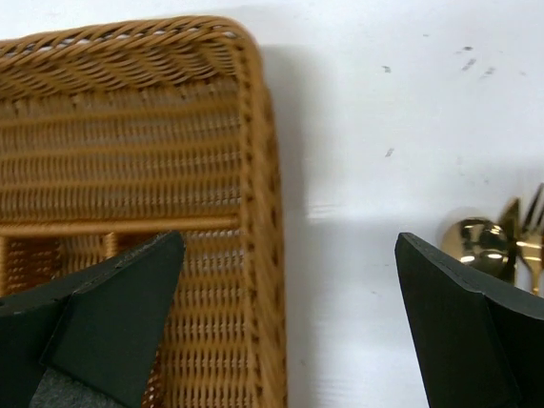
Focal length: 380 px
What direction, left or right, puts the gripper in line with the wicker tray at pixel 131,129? left
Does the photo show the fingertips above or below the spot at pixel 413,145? below
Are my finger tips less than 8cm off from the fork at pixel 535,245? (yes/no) no
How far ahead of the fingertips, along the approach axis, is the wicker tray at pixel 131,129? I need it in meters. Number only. 0.143
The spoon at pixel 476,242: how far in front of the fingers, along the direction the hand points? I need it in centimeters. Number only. 3.9
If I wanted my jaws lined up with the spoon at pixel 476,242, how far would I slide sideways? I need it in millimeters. right by 110
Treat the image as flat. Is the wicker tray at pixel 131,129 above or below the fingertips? above
